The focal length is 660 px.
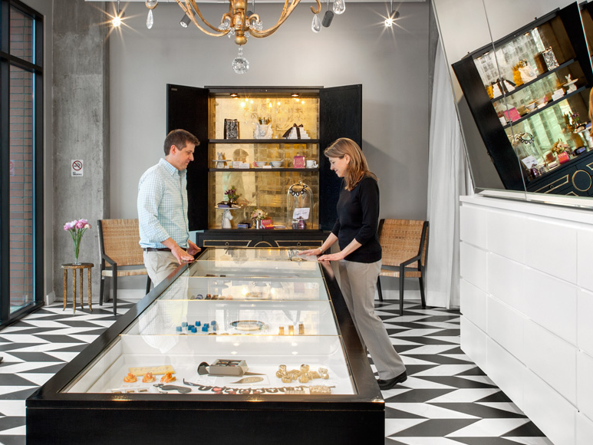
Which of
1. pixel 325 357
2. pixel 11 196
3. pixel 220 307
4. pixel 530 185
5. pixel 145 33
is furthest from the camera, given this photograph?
pixel 145 33

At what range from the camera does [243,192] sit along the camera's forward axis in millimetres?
7945

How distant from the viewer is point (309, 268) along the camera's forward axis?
3758mm

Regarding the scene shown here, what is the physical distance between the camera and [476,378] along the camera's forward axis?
5.01 metres

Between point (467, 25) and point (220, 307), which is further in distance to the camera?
point (467, 25)

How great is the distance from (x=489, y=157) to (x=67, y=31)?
5324mm

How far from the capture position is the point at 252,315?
270 cm

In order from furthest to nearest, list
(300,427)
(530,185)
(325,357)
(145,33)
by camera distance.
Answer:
(145,33) > (530,185) > (325,357) > (300,427)

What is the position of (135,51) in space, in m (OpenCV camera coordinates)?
(-1.98, -2.10, 7.98)

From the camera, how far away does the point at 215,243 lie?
7.46 m

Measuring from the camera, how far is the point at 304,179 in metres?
7.89

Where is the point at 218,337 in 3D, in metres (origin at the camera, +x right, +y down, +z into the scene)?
(-0.28, 0.41, 2.43)

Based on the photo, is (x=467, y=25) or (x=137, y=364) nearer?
(x=137, y=364)

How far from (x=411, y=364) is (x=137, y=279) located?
4.24 m

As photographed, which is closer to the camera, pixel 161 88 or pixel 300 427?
pixel 300 427

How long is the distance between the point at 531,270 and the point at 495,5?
1.59 metres

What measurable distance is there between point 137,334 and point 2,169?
483 centimetres

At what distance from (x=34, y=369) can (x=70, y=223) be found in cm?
251

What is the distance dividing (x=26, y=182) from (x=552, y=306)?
5.68 metres

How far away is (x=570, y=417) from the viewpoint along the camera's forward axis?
334cm

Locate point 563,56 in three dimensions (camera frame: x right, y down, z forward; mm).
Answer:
(1288, -802, 3158)

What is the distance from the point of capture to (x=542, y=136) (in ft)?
12.1

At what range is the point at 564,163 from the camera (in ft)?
11.6
